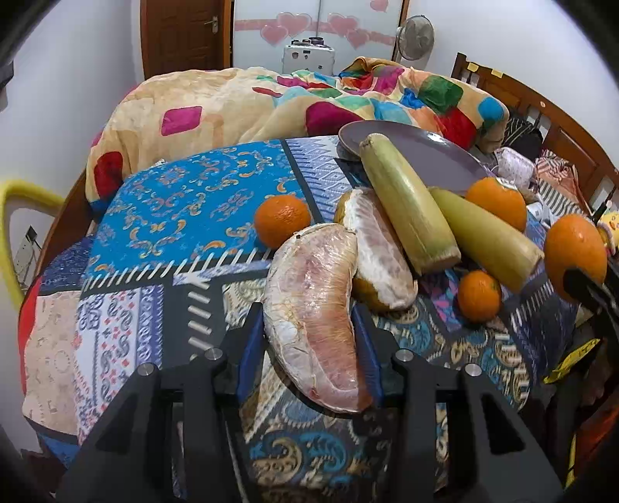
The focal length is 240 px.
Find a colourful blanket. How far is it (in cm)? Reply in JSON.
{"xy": [177, 116], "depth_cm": 39.4}
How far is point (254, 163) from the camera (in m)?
0.234
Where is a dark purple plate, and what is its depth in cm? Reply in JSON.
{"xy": [443, 165], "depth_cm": 26.3}
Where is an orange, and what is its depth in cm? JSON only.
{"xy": [282, 215], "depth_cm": 14.2}
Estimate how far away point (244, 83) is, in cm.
58.8
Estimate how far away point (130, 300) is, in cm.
12.1
